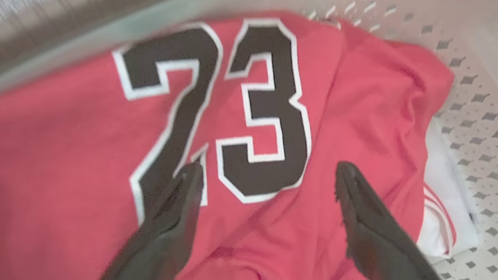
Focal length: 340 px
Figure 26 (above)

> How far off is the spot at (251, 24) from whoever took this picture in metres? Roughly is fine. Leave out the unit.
0.12
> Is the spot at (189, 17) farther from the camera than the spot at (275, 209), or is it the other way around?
spot at (275, 209)
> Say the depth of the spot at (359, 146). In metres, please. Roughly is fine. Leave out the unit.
0.16
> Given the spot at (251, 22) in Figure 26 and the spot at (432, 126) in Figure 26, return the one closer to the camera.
spot at (251, 22) in Figure 26
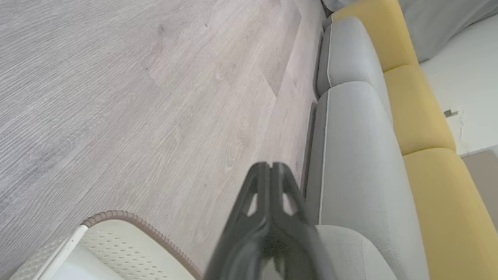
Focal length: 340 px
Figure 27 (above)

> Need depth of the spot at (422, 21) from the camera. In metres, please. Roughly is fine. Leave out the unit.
3.14
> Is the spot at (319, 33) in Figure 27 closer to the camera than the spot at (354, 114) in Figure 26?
no
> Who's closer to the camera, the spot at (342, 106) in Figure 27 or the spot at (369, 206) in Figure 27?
spot at (369, 206) in Figure 27
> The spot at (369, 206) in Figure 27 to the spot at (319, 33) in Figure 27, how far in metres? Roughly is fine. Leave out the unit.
1.99
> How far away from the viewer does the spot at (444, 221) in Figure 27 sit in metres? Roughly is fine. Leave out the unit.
1.49
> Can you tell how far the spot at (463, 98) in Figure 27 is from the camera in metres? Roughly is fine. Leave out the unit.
2.50
